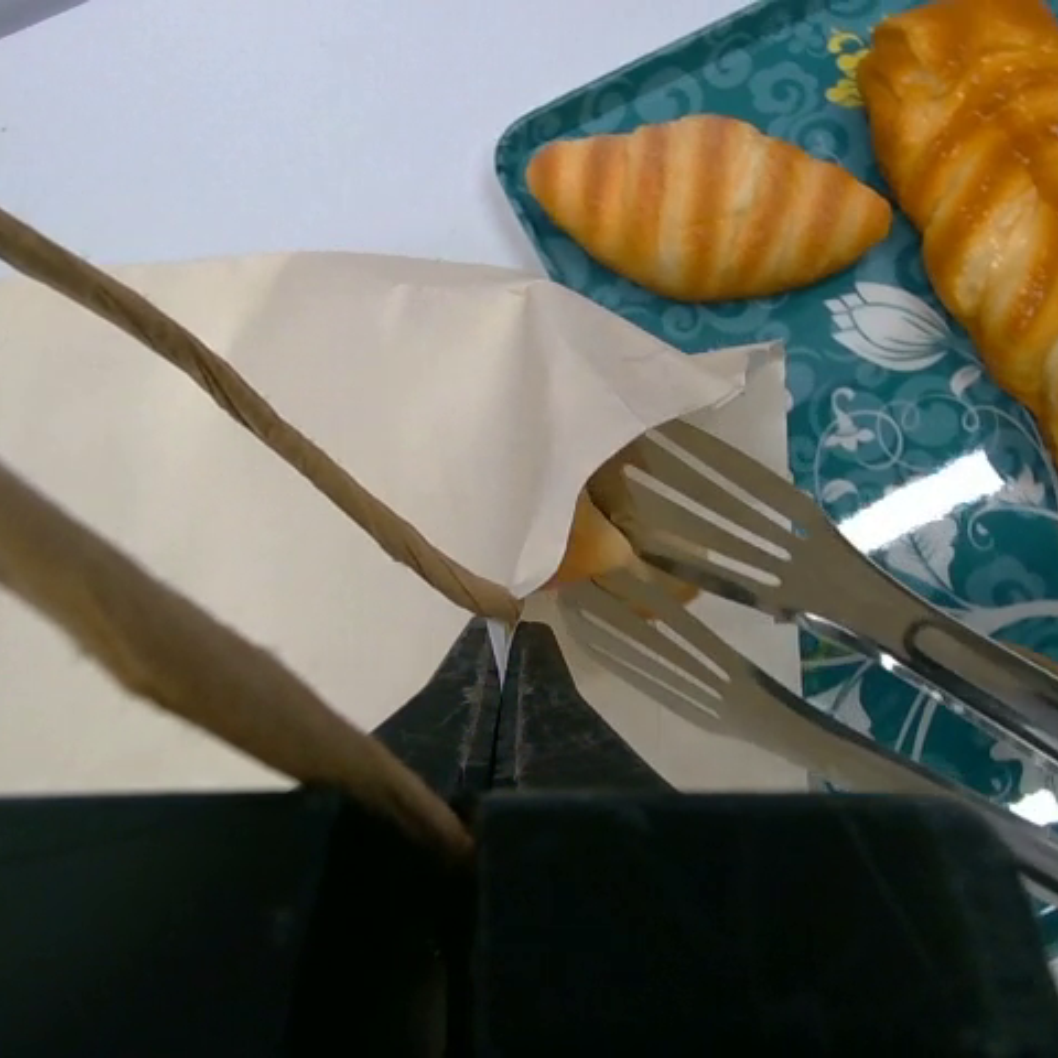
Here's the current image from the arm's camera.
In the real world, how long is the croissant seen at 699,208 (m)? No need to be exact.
0.12 m.

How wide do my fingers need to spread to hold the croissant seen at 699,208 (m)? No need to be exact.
0.07 m.

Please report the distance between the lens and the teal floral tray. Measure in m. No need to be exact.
0.33 m.

